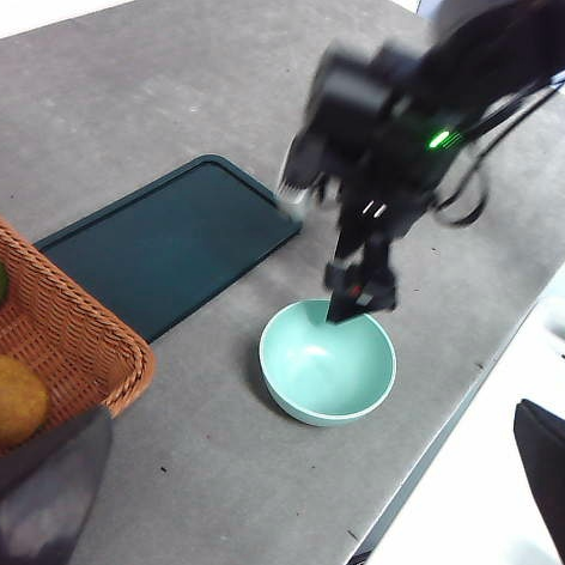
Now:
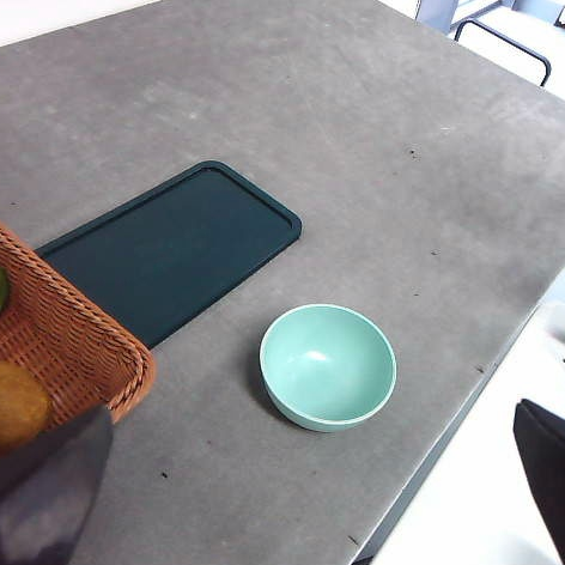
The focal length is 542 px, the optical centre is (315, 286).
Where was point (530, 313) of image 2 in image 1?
[529, 308]
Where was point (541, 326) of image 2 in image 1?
[541, 322]
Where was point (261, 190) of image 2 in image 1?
[261, 185]
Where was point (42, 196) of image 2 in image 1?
[41, 190]
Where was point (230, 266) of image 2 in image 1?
[230, 260]
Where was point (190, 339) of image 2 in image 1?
[190, 333]
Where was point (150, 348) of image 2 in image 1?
[149, 342]
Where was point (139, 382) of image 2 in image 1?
[138, 376]
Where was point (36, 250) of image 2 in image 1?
[35, 244]
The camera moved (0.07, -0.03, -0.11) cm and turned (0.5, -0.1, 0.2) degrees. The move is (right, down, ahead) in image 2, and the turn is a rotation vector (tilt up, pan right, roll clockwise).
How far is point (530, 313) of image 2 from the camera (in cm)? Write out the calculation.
In image 1: (529, 308)
Lens distortion: small
Without the rotation = (529, 308) rotated by (-0.5, 0.1, -0.2) degrees = (530, 312)
Parallax in y = 312 − 313 = -1 px, too small to triangulate
Depth by eye ≈ 62.3 cm
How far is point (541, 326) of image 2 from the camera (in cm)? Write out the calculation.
In image 1: (541, 322)
Lens distortion: small
Without the rotation = (541, 322) rotated by (-0.5, 0.1, -0.2) degrees = (542, 326)
Parallax in x = 542 − 541 = 1 px, too small to triangulate
Depth by eye ≈ 60.8 cm
